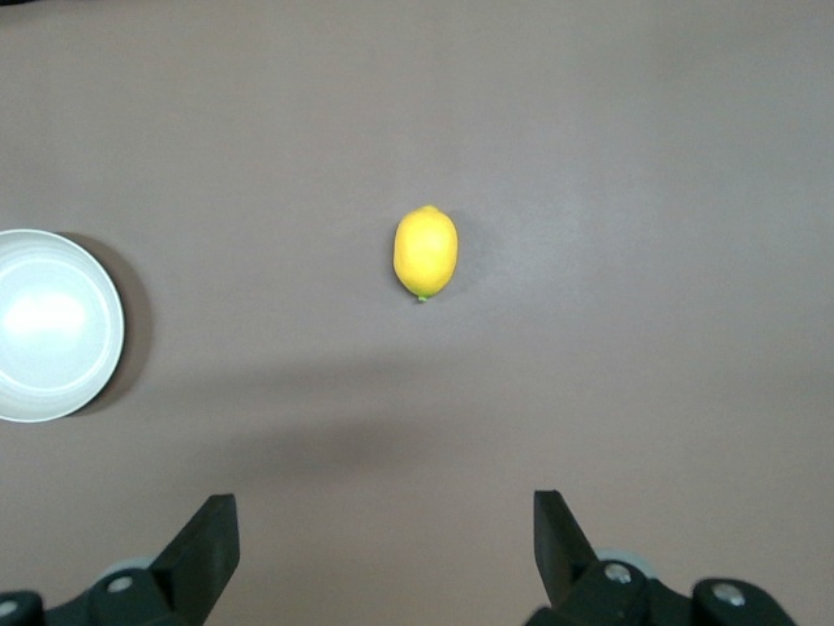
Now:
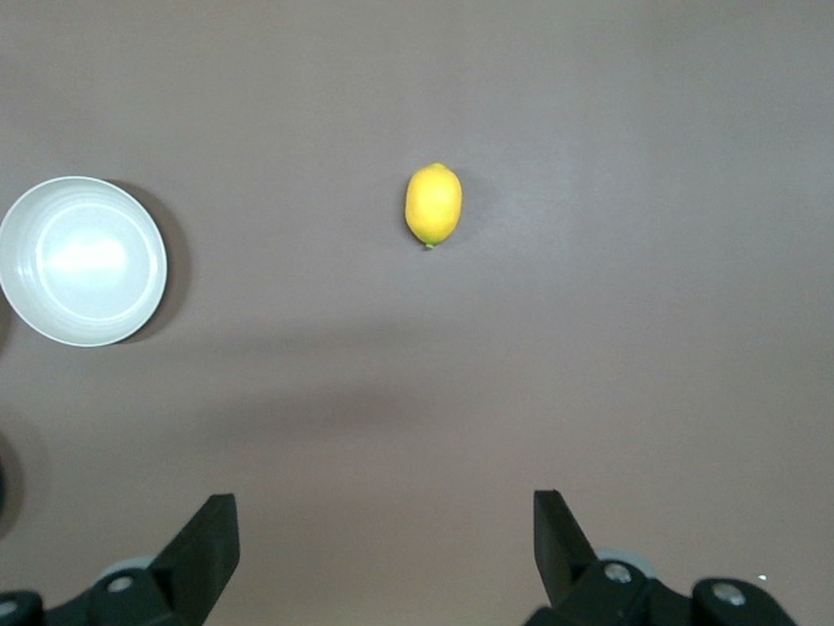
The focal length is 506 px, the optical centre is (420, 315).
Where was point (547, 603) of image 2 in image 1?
on the gripper
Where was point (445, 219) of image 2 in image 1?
[439, 269]
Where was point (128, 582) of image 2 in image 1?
on the gripper
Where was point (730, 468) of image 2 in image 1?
[782, 549]
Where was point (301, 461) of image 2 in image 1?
[280, 548]
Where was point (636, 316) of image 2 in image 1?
[661, 372]
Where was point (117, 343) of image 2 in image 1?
[69, 416]
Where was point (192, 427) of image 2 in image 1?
[153, 511]
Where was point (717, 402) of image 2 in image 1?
[760, 470]
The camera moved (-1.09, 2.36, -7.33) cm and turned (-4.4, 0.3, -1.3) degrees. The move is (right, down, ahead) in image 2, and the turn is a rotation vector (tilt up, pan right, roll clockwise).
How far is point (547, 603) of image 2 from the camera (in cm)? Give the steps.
In image 1: it moves with the camera, so can't triangulate
Depth ≈ 65.2 cm
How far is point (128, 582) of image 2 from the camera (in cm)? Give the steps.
In image 1: it moves with the camera, so can't triangulate
Depth ≈ 10.3 cm
